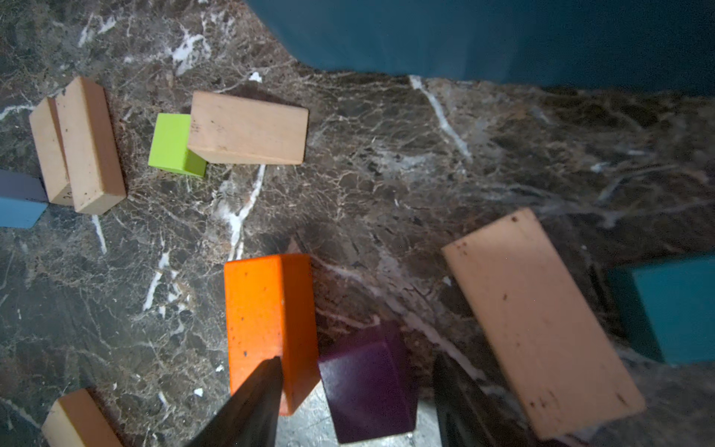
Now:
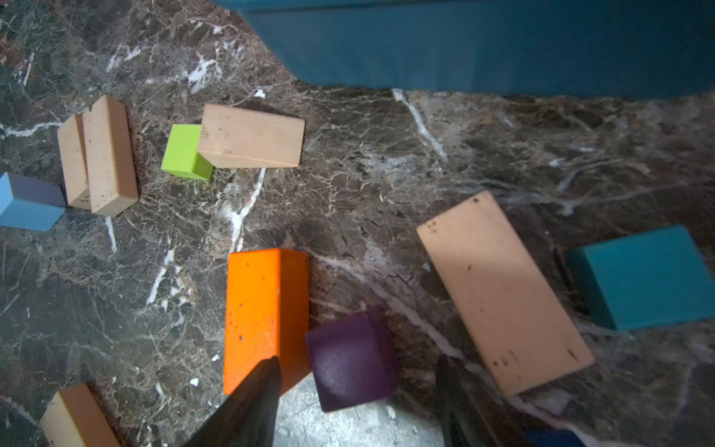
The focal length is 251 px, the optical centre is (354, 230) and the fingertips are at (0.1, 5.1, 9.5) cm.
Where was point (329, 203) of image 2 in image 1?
[337, 206]
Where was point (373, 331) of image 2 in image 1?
[388, 350]
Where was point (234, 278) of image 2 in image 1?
[232, 289]
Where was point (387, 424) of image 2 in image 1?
[401, 443]
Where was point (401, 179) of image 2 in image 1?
[419, 181]
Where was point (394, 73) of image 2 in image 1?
[414, 61]
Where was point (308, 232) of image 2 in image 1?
[315, 238]
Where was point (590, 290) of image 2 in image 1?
[634, 317]
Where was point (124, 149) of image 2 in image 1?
[106, 139]
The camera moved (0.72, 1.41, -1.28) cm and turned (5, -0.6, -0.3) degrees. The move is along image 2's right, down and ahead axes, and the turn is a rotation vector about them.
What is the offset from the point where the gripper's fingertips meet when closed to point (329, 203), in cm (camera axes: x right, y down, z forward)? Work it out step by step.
In image 1: (337, 206)
Lens distortion: small
With the camera's turn undone = (337, 206) rotated by (-5, 0.6, 0.3) degrees = (340, 228)
Shift in y = 228 - 203 = 25 px
Pixels from centre = 228 - 230 = -2 px
Depth = (focal length * move down - pixels from centre * move ahead) / shift = (251 * 1.41 - (-2) * (-1.28)) / 25 = (353.91 - 2.56) / 25 = 351.35 / 25 = 14.1 cm
Right of the camera = (x - centre x) * depth / focal length = (329 - 354) * 14.1 / 251 = -1.4 cm
Down from the camera = (y - centre y) * depth / focal length = (203 - 230) * 14.1 / 251 = -1.5 cm
Offset = (right, down, depth) - fingertips = (-1.4, -1.5, 14.1) - (0.1, 5.1, 9.5) = (-1.5, -6.6, 4.6) cm
Between the fingers? no
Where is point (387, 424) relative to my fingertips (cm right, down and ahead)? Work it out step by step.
In image 1: (401, 443)
Lens distortion: small
With the camera's turn undone = (401, 443) rotated by (-5, 0.6, 0.3) degrees = (407, 485)
Shift in y = 485 - 424 = 61 px
Pixels from centre = 485 - 230 = 255 px
Depth = (focal length * move down - pixels from centre * move ahead) / shift = (251 * 1.41 - 255 * (-1.28)) / 61 = (353.91 - (-326.4)) / 61 = 680.31 / 61 = 11.2 cm
Right of the camera: about 1.5 cm
Down from the camera: about 8.1 cm
Offset = (right, down, depth) - fingertips = (1.5, 8.1, 11.2) - (0.1, 5.1, 9.5) = (1.4, 3.0, 1.7) cm
Between the fingers? no
